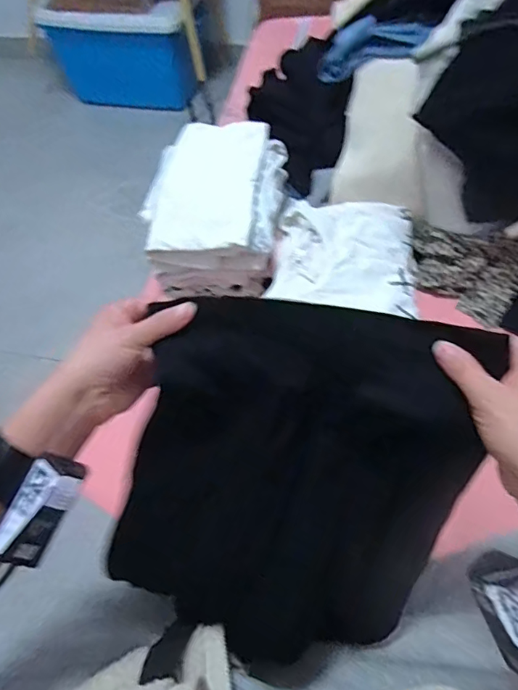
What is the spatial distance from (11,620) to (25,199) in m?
1.712

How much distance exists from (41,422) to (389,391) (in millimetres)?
253

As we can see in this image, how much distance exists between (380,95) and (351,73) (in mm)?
91

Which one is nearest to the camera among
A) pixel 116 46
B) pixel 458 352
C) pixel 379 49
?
pixel 458 352

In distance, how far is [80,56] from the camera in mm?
1853

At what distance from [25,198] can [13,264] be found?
10.04 inches

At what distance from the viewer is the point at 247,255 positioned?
74.4 centimetres

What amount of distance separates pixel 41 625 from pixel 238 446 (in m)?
0.284

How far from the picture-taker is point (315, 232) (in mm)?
793

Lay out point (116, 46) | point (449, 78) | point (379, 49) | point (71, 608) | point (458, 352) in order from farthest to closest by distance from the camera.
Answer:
1. point (116, 46)
2. point (379, 49)
3. point (449, 78)
4. point (71, 608)
5. point (458, 352)

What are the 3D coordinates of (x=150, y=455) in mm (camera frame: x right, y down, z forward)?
(-90, 91, 400)

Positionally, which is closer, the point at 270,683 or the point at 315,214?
the point at 270,683

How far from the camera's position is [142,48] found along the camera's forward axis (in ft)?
6.017

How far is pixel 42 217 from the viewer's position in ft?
6.088

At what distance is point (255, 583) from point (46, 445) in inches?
8.06

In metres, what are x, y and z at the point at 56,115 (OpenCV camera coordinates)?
(-0.811, -0.922, 1.943)

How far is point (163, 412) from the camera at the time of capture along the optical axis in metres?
0.392

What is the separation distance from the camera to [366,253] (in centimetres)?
77.0

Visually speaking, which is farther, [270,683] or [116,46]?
[116,46]

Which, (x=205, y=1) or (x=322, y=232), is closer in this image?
(x=322, y=232)

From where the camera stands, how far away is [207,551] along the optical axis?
40.8 cm

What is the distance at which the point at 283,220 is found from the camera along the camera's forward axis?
0.826m

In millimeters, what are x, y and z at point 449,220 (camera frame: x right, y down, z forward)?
(300, -196, 762)
